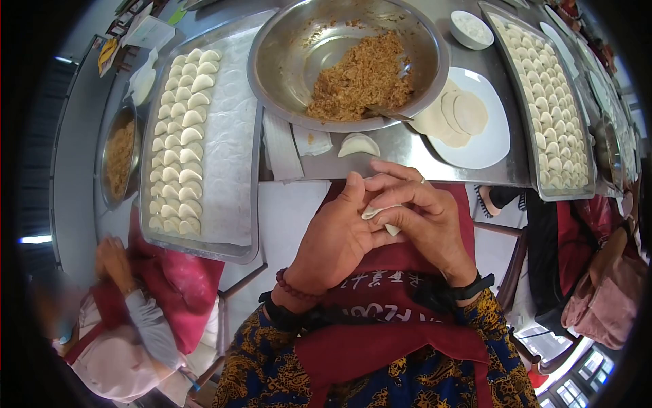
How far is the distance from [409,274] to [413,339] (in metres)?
0.148

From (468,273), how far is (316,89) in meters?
0.343

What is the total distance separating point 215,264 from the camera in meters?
0.527

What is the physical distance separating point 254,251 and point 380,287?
0.633ft

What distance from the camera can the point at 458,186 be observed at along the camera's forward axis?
0.402m

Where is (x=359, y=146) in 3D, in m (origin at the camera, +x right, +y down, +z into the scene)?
(0.032, -0.086, 0.291)

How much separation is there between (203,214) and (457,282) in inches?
17.01

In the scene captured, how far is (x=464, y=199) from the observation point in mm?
394

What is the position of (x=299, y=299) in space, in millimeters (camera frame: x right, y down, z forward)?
(-41, 102, 209)

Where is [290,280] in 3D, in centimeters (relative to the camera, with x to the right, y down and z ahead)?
(-4.9, 7.8, 20.6)

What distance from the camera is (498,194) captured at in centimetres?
67.3

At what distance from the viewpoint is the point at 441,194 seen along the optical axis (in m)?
0.189

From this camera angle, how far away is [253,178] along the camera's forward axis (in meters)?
0.279

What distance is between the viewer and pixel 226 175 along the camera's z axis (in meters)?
0.330

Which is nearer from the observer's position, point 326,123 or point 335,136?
point 326,123

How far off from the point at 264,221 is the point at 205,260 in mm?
391

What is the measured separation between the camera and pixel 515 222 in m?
0.803

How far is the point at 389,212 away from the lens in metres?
0.209

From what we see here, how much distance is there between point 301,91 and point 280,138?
0.093 meters
